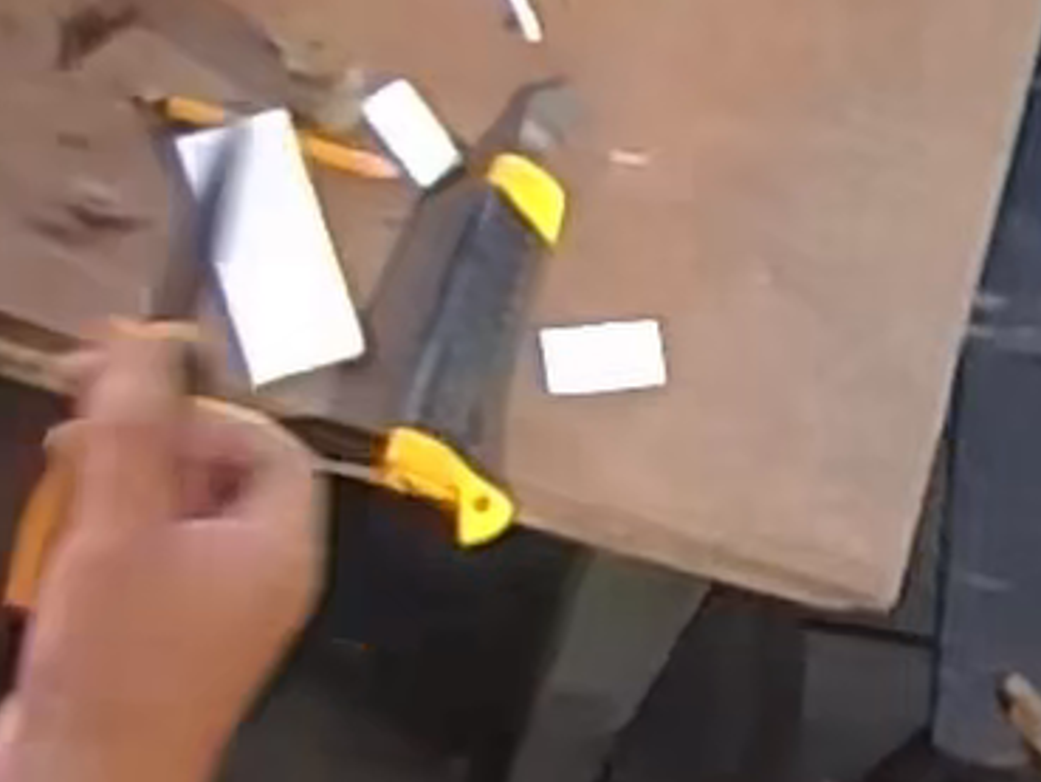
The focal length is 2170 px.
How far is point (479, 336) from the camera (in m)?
0.718
